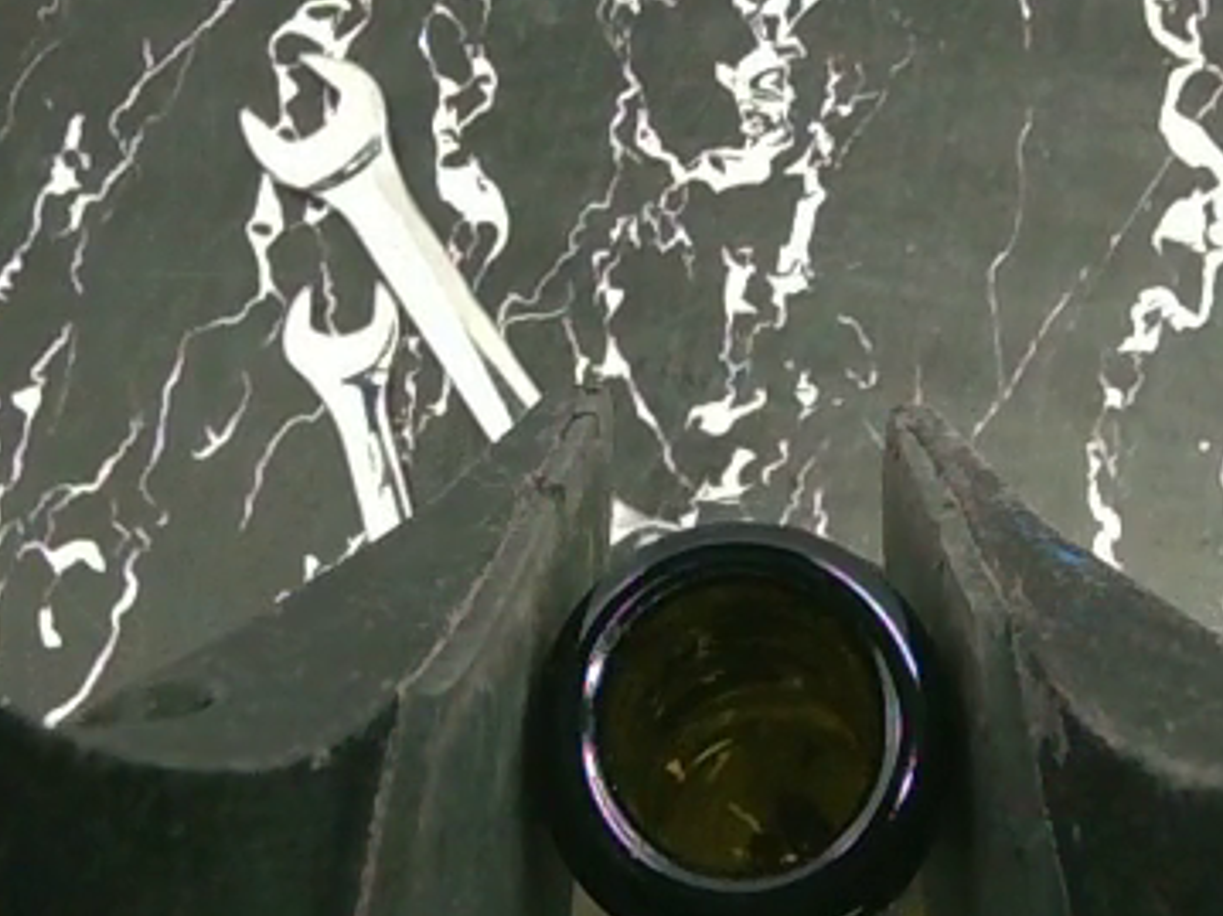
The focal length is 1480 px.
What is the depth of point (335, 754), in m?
0.062
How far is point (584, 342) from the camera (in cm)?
43.3
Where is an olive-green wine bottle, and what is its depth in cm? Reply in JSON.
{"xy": [737, 703], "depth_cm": 11.6}
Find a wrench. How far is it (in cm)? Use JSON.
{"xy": [338, 355], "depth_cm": 42.7}
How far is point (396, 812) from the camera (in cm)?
7.0
